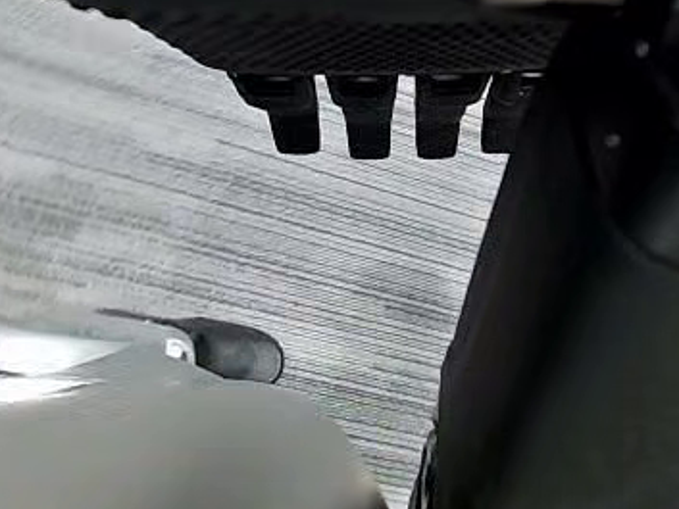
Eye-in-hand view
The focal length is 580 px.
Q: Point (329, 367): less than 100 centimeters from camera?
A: yes
